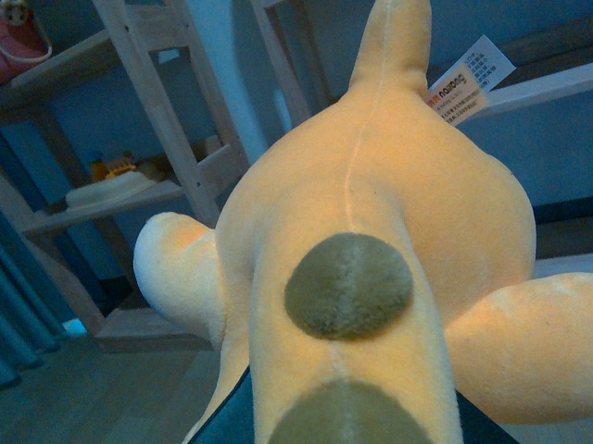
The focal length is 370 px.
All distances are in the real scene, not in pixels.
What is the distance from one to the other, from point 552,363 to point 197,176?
75.5 cm

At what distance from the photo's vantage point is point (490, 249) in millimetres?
117

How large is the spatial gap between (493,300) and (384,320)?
68 mm

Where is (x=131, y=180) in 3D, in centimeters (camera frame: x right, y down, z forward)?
(-40.1, -11.0, 89.2)

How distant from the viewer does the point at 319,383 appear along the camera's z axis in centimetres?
6.2

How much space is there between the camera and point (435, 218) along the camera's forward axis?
112 millimetres

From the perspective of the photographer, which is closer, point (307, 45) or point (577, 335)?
point (577, 335)

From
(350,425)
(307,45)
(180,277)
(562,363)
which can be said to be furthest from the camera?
(307,45)

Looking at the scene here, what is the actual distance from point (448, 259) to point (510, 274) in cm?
2.6

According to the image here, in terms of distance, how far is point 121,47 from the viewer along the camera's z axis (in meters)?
0.71

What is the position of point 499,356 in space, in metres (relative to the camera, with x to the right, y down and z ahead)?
(0.058, 0.037, 0.104)

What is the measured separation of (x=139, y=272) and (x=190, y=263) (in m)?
0.03

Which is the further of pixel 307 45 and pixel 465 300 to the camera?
pixel 307 45

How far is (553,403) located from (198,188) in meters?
0.75

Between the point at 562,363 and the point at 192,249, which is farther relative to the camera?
the point at 192,249

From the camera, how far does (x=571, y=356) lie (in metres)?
0.10

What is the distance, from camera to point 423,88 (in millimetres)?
166

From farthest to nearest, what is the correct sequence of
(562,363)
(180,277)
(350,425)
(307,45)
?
1. (307,45)
2. (180,277)
3. (562,363)
4. (350,425)

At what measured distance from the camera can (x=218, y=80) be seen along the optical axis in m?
0.93

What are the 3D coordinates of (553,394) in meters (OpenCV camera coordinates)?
(0.070, 0.046, 0.099)

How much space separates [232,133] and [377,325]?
911 mm

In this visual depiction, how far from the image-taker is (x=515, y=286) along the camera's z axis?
0.12 metres

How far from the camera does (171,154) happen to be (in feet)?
2.54
